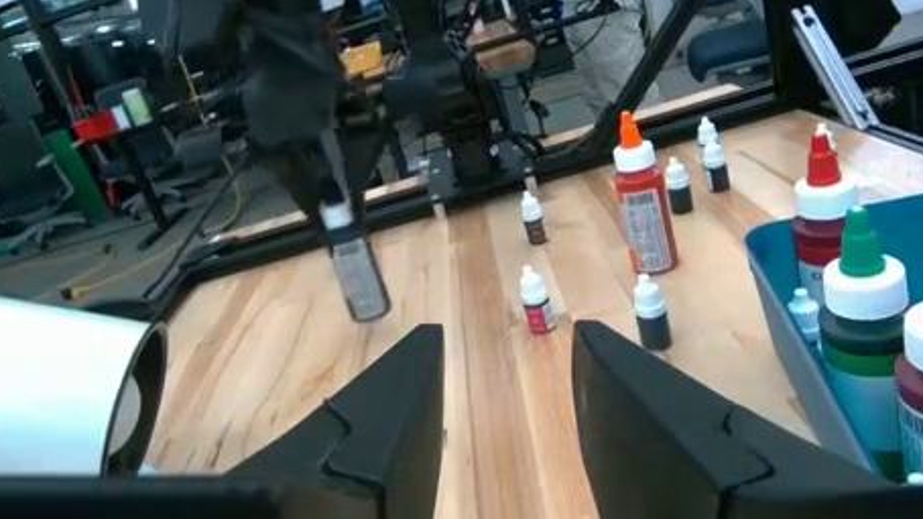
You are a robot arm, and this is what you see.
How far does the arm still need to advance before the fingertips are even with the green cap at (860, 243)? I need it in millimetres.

133 mm.

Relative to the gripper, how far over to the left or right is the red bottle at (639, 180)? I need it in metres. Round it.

Right: 0.12 m.

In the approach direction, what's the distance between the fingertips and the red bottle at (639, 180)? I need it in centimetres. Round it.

36 cm.

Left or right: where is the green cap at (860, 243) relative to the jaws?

Right.

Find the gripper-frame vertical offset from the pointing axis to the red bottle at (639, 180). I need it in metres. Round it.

Down: 0.06 m.

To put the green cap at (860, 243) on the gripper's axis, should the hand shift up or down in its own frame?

Down.

